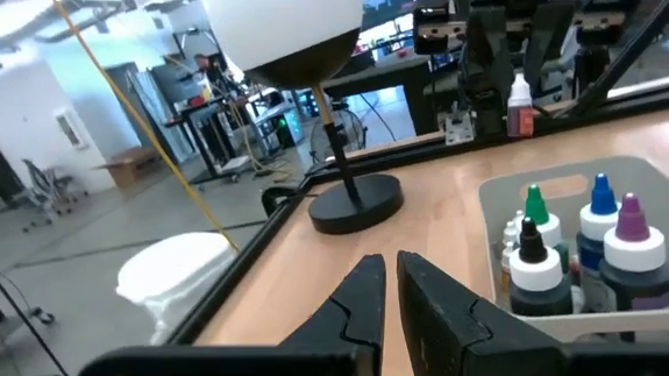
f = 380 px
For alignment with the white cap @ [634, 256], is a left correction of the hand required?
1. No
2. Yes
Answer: 1
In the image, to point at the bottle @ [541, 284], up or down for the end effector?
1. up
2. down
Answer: 2
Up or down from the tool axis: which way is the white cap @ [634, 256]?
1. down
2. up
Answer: 1
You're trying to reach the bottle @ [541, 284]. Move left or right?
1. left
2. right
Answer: 2
